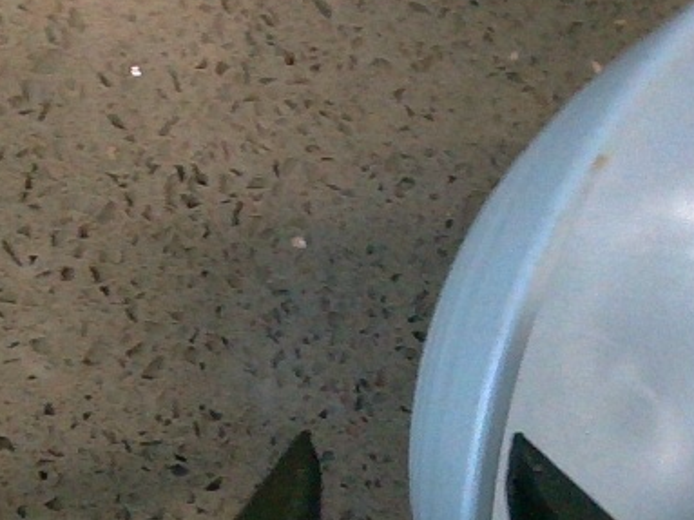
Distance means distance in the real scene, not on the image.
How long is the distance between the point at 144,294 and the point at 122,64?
37 mm

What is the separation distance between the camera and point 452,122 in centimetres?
13.6

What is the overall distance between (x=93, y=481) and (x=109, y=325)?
0.02 metres

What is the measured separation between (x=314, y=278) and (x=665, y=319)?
0.07 m

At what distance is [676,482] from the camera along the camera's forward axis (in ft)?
0.44

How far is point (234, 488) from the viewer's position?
116mm

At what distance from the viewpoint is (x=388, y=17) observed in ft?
0.44

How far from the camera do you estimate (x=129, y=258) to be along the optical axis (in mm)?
113

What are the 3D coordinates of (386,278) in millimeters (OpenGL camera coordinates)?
(7, -3, -129)

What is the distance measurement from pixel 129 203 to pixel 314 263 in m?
0.03

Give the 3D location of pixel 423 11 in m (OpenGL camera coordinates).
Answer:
(0.014, 0.046, -0.136)

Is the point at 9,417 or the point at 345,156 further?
the point at 345,156

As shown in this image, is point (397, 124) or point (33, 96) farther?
point (397, 124)

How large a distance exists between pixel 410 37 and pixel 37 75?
0.212 ft

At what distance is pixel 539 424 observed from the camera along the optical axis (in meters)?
0.12

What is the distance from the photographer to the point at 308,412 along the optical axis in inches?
4.79

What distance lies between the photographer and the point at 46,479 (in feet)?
0.35

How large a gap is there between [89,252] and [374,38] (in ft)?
0.20

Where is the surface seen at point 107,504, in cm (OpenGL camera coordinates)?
(-3.7, -3.8, -10.9)

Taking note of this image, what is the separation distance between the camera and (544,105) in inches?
5.62
